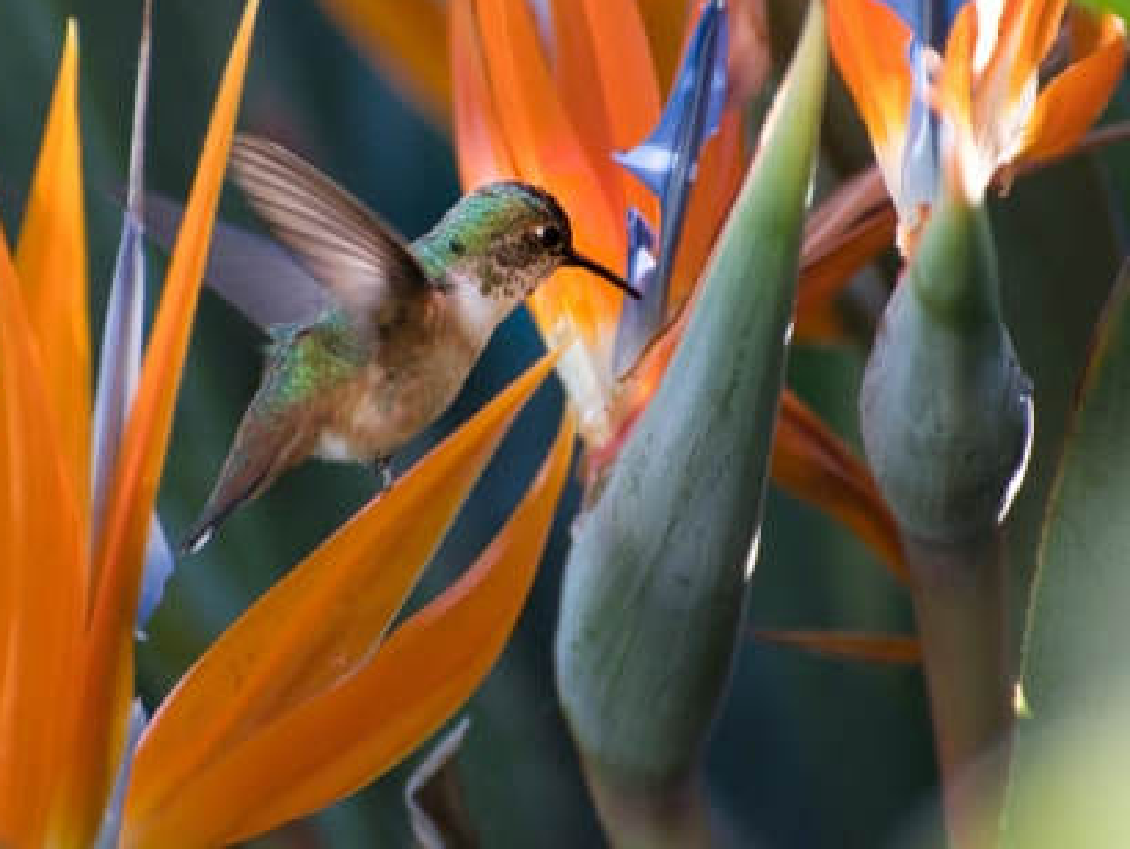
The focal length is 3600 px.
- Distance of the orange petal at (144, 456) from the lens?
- It's about 22 inches away.
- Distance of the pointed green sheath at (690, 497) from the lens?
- It's about 21 inches away.
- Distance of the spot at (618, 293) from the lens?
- It's about 25 inches away.
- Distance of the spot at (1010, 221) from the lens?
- It's about 26 inches away.
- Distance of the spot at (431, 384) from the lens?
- It's about 26 inches away.
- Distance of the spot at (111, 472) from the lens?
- It's about 23 inches away.
